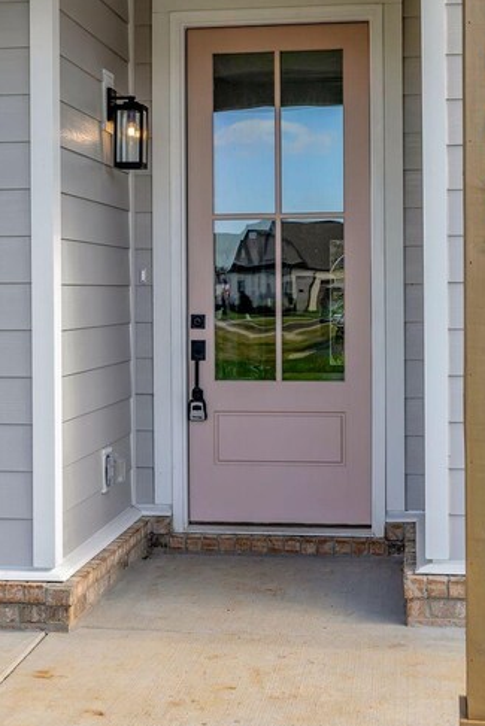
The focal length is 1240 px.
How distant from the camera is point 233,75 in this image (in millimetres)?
5210

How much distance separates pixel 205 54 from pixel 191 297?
1.04m

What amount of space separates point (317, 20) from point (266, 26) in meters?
0.22

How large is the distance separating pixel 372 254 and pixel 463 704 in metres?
2.57

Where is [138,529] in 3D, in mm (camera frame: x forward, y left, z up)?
(5047, 424, -674)

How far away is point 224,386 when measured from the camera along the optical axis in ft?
17.2

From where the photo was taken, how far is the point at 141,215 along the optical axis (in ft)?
17.2

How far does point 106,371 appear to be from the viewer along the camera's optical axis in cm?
482

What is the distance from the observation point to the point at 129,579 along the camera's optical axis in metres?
4.74

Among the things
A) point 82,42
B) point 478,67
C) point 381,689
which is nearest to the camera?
point 478,67

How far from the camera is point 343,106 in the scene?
514cm

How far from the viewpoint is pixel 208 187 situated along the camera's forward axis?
5.23m

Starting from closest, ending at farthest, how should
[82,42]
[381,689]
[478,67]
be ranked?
1. [478,67]
2. [381,689]
3. [82,42]

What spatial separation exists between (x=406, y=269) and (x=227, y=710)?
2.30 metres

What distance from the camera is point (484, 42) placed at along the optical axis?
2714mm

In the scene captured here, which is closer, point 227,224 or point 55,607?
point 55,607

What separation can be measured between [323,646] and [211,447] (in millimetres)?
1479

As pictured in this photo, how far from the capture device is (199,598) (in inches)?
177

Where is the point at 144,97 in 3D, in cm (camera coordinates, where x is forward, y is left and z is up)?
(523, 42, 113)

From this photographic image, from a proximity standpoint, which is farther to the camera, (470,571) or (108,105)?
(108,105)

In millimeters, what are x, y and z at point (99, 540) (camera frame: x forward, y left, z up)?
(4626, 533, -657)

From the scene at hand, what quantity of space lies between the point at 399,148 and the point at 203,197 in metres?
0.84
